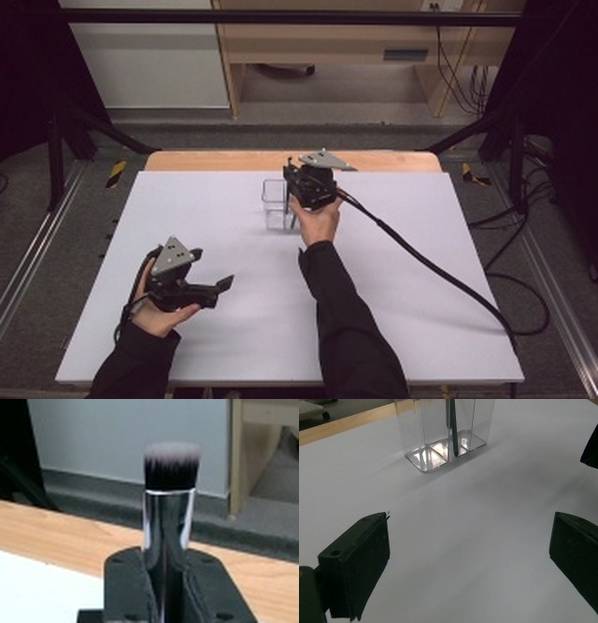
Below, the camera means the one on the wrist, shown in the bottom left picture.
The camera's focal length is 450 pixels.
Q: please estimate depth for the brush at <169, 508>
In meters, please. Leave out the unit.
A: 0.095
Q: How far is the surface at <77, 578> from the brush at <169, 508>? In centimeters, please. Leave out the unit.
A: 27.7
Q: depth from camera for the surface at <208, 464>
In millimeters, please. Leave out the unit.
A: 1433
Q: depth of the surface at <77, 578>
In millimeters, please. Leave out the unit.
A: 359
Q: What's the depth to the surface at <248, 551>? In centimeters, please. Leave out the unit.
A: 134.5
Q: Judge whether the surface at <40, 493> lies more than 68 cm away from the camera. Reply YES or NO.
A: YES
